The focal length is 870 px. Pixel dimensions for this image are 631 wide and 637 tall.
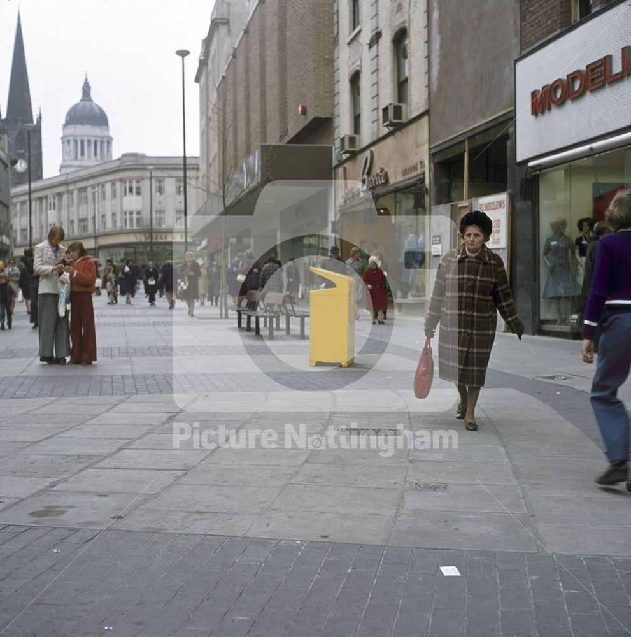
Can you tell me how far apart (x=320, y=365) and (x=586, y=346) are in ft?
21.8

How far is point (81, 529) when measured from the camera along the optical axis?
4.28m

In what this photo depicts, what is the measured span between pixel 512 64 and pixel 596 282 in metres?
12.0

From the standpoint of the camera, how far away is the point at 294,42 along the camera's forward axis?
32594 mm

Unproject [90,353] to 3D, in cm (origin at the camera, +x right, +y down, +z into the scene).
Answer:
(-305, 48, 1182)

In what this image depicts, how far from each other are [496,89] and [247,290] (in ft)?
22.5

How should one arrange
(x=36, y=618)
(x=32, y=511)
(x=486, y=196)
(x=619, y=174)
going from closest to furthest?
(x=36, y=618), (x=32, y=511), (x=619, y=174), (x=486, y=196)

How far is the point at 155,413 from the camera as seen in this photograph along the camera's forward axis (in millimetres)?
7863

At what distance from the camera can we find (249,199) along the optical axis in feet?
112

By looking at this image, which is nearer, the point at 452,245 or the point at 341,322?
the point at 341,322

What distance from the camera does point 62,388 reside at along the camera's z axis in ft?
31.4

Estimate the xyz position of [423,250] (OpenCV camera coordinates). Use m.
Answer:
(2.62, -1.66, 21.08)

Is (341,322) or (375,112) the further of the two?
(375,112)

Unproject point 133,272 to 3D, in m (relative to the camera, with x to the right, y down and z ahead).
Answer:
(-8.49, -2.15, 40.62)

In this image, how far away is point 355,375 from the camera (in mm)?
10578

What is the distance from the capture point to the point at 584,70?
537 inches

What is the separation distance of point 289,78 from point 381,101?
10763 millimetres

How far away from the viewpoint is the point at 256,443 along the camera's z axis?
6.48m

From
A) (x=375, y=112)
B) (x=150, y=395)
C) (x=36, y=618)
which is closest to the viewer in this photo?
(x=36, y=618)

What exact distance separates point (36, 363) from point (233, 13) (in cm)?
4584

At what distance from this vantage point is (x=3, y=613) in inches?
127

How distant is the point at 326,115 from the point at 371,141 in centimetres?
493

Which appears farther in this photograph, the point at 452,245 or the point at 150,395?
the point at 452,245
